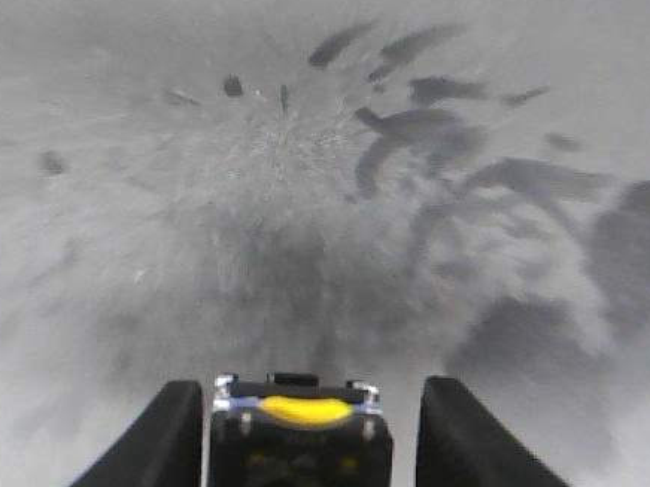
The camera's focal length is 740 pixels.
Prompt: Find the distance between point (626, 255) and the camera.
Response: About 22.5 centimeters from the camera.

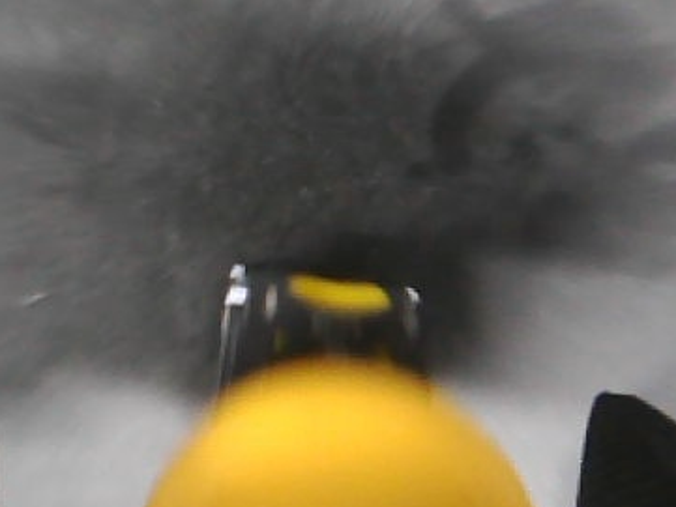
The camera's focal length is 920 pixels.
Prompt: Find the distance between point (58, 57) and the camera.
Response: About 15.1 centimeters from the camera.

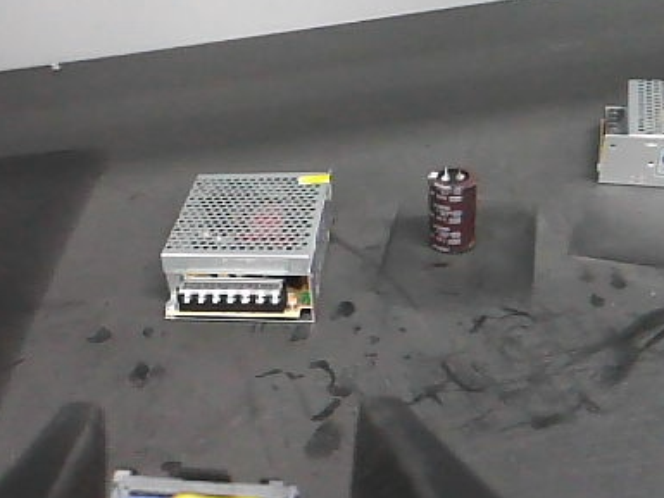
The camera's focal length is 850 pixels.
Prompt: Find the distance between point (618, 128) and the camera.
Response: About 63.8 centimeters from the camera.

